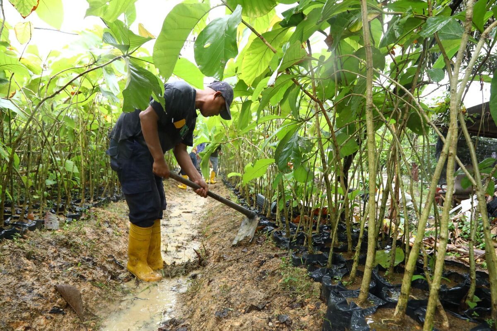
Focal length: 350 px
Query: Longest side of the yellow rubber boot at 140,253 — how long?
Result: 0.37 m
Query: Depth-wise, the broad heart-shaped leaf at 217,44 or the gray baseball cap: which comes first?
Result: the broad heart-shaped leaf
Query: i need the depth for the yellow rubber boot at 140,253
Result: 2.28 m
